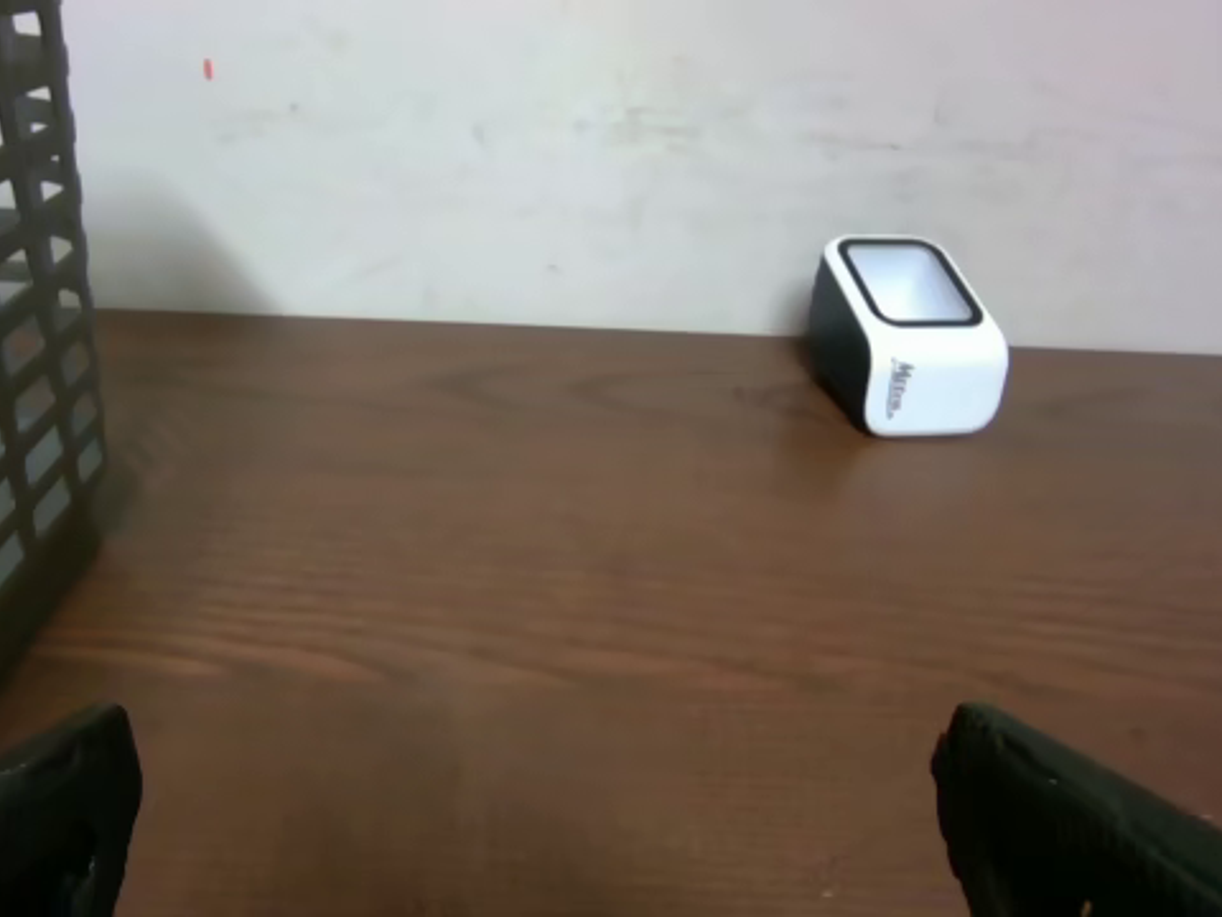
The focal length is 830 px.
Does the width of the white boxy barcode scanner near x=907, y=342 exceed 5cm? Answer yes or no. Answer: Yes
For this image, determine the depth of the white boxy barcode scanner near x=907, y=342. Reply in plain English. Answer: I'd say 45.9cm.
